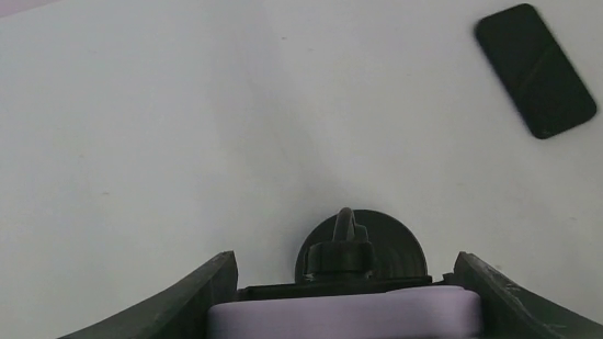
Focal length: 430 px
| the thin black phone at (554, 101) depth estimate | 448 mm |
